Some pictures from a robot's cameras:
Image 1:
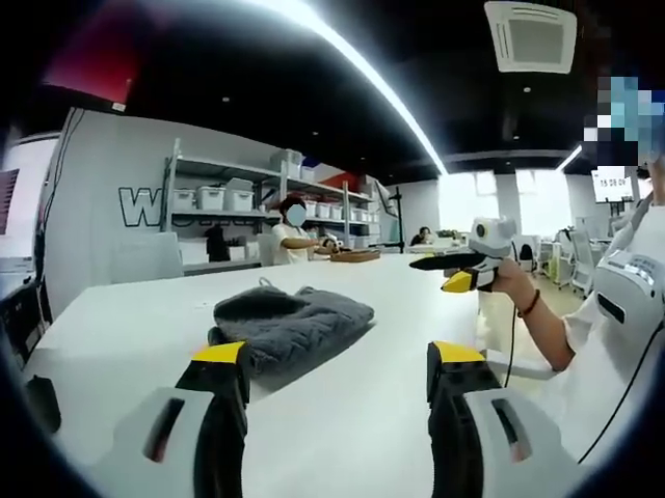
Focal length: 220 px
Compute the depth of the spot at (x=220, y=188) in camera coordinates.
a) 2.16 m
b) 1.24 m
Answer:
a) 2.16 m
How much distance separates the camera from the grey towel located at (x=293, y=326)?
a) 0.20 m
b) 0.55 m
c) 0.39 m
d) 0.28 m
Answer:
d) 0.28 m
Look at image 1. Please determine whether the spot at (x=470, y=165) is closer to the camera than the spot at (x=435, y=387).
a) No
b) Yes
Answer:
a) No
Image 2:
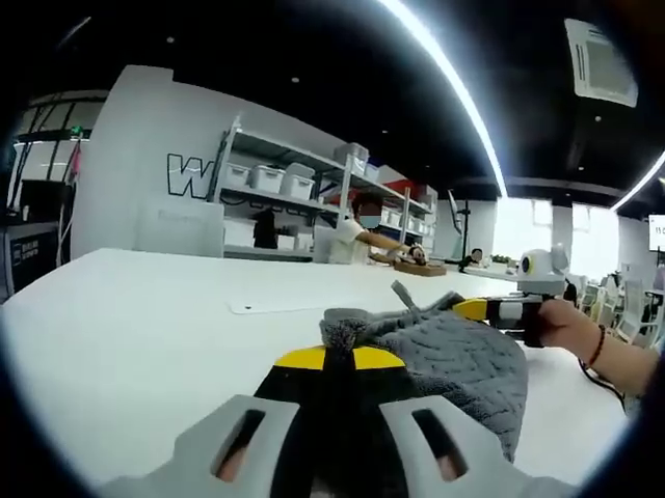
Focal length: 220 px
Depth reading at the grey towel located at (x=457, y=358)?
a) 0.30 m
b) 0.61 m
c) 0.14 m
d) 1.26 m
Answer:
c) 0.14 m
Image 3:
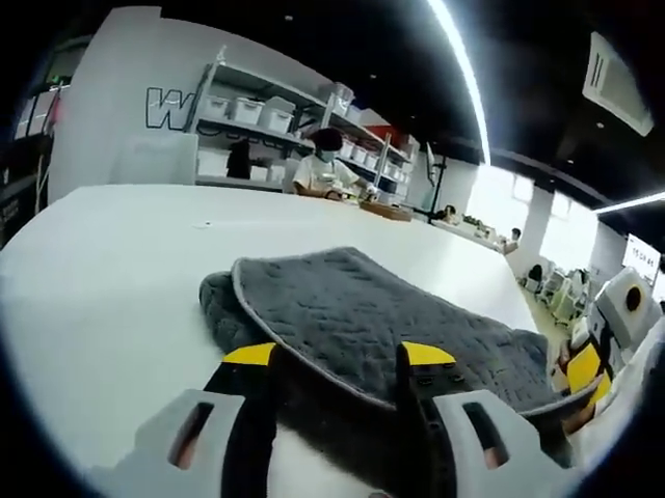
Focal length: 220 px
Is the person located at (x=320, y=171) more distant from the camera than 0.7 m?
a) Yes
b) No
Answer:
a) Yes
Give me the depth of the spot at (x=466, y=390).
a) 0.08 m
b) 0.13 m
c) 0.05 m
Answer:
c) 0.05 m
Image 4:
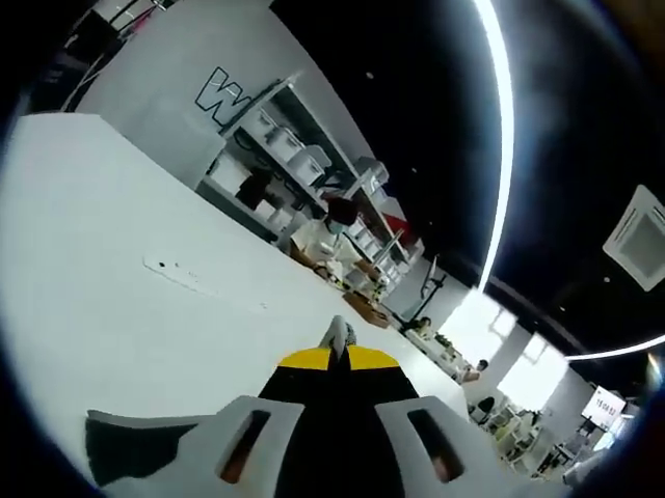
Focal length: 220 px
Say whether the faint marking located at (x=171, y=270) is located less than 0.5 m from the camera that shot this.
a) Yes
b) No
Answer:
a) Yes
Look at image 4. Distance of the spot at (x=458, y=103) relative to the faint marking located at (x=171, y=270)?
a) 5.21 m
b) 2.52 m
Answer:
b) 2.52 m
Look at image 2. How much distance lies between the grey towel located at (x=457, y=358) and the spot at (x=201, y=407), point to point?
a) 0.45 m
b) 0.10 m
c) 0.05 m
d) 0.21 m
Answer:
d) 0.21 m
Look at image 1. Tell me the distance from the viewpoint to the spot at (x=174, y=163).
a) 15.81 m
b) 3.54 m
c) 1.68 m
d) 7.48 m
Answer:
c) 1.68 m
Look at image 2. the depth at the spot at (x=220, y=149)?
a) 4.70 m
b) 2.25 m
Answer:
b) 2.25 m
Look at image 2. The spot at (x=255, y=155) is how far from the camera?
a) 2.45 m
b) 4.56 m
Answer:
a) 2.45 m
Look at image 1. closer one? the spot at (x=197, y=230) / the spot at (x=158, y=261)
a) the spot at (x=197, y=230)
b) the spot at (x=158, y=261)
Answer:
b) the spot at (x=158, y=261)
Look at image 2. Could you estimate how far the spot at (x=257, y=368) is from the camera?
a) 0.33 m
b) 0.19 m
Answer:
b) 0.19 m
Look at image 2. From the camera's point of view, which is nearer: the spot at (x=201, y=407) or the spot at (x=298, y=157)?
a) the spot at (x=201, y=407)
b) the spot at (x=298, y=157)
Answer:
a) the spot at (x=201, y=407)
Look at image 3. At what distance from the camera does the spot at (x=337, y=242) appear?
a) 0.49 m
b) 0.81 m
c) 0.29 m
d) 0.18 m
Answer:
a) 0.49 m
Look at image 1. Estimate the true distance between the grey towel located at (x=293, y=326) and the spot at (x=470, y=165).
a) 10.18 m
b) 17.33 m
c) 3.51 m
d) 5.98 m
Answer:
d) 5.98 m
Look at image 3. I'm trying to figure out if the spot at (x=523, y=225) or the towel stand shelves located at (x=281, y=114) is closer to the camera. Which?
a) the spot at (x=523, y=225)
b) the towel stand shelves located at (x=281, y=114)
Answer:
b) the towel stand shelves located at (x=281, y=114)
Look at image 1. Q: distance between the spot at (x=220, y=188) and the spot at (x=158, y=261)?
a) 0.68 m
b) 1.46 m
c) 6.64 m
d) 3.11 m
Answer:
b) 1.46 m
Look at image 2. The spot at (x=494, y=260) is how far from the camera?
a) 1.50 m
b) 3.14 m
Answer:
b) 3.14 m
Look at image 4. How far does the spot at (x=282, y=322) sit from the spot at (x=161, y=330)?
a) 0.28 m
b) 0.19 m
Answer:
b) 0.19 m
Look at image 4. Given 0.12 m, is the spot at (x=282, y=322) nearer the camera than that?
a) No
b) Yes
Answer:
a) No
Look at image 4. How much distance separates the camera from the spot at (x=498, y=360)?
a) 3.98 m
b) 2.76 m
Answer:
b) 2.76 m
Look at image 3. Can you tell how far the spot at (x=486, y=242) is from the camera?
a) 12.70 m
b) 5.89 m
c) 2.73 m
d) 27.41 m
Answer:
c) 2.73 m
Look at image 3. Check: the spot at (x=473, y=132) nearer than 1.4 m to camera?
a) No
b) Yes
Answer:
a) No
